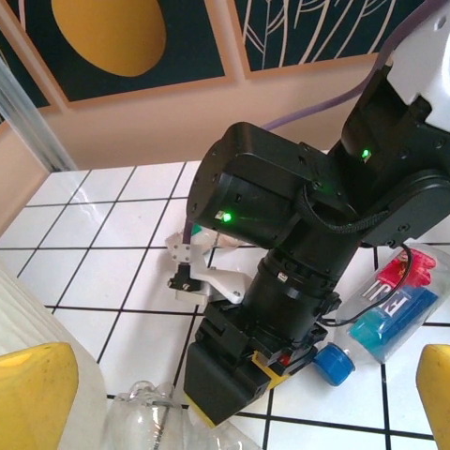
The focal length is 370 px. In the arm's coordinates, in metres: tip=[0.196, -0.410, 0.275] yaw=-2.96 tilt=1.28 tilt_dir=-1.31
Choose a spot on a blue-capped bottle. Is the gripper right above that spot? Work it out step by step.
Blue-capped bottle: at (368, 339)
Going straight down, the gripper lands: below the picture
Gap right in the picture ≈ 0.059 m
Gap up in the picture ≈ 0.126 m
Picture right, in the arm's axes = (cos(yaw), sin(yaw)) = (cos(-2.96), sin(-2.96)) = (-0.984, -0.181)
Picture up, in the arm's axes = (-sin(yaw), cos(yaw)) = (0.181, -0.984)
Move = gap right * picture right + gap up * picture up = 0.059 * (-0.984, -0.181) + 0.126 * (0.181, -0.984) = (-0.035, -0.135) m
New position = tip + move = (0.196, -0.410) + (-0.035, -0.135) = (0.161, -0.545) m
Length of the move = sqrt((-0.035)^2 + (-0.135)^2) = 0.139 m
Lined up (within 0.02 m)? 0.139 >= 0.02, so no
